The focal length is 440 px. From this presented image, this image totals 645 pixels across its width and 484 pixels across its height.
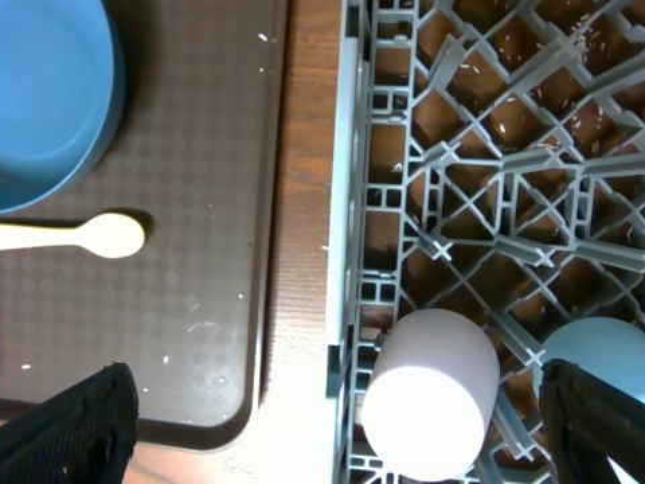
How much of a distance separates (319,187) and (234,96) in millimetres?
93

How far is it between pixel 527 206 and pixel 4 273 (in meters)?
0.411

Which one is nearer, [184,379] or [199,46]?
[199,46]

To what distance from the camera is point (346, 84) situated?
8.63 inches

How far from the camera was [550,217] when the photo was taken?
0.290m

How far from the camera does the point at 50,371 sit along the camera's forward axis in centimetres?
36.5

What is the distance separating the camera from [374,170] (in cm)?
31.3

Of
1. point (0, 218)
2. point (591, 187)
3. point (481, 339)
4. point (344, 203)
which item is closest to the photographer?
point (344, 203)

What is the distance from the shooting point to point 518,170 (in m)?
0.276

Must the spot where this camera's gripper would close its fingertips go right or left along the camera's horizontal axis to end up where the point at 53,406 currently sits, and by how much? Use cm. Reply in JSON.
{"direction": "left", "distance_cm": 4.6}

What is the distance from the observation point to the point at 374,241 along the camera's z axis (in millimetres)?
318

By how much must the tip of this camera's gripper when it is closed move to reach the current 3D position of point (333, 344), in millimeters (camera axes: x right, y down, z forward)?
(5, 21, 139)

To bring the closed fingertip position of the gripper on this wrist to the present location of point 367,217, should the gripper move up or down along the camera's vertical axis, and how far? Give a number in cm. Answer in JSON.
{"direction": "up", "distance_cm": 5.2}

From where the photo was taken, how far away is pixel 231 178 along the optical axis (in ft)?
1.083

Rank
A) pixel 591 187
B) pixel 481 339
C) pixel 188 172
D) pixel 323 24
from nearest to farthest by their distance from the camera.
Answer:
pixel 481 339
pixel 591 187
pixel 323 24
pixel 188 172

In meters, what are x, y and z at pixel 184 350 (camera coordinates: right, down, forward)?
(-0.109, 0.086, 0.348)

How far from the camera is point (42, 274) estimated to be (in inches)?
14.06

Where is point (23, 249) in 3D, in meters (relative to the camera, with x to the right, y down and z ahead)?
(-0.244, 0.006, 0.357)

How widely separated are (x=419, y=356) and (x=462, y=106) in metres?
0.172

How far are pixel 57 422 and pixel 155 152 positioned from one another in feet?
0.979

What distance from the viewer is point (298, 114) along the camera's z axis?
32.1 centimetres

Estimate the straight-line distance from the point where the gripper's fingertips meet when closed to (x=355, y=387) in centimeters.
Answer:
23.5

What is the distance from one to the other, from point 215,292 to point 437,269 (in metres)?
0.169

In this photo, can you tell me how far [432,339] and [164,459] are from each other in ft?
0.871

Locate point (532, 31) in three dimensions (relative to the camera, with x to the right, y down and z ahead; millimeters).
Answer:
(142, -142, 288)

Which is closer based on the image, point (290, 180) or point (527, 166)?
point (527, 166)

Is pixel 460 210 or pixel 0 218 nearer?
pixel 460 210
